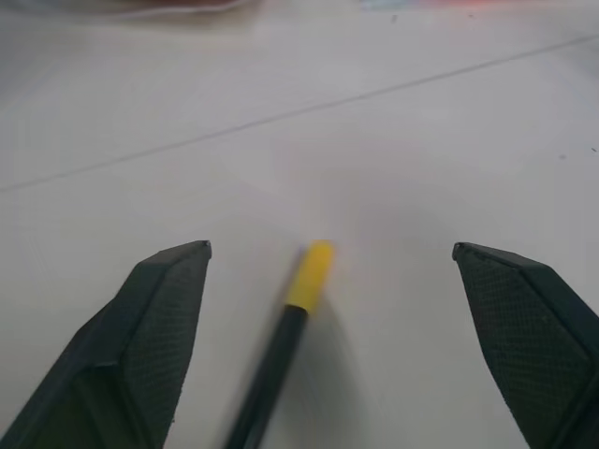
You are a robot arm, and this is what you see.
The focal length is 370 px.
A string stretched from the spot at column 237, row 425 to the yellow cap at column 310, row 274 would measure 2.5 inches.
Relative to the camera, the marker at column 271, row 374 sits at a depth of 5.2 inches.
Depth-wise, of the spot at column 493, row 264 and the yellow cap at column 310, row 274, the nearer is the spot at column 493, row 264.
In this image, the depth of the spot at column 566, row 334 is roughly 2.4 inches.
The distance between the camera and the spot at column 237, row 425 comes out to 4.7 inches.
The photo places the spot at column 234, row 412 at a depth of 4.8 inches.
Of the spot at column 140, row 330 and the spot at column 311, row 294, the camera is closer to the spot at column 140, row 330.
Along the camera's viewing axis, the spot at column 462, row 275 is 3.9 inches out.
